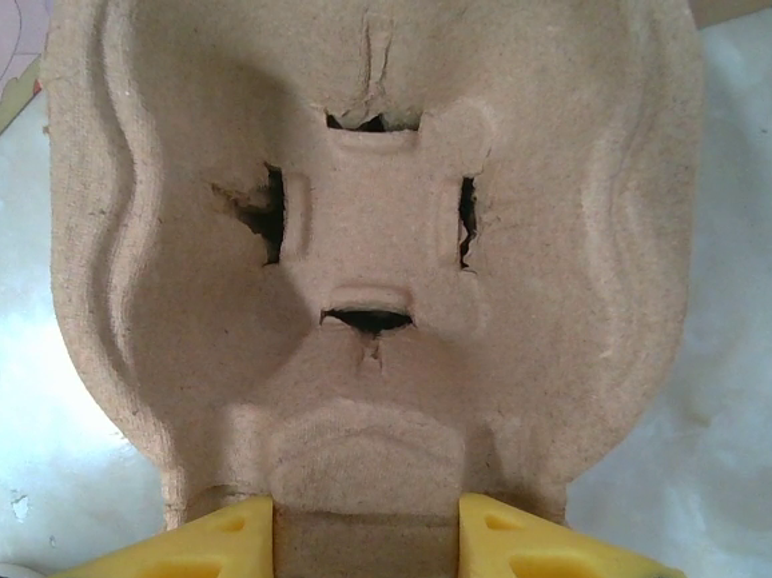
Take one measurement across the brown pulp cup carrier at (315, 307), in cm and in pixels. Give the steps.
Actual span ~ 10.3 cm
Endpoints: (56, 307), (684, 307)
Span in the image = 684 - 56 = 628 px
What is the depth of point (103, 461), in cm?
17.8
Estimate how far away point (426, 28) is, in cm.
10.5
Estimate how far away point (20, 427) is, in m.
0.177
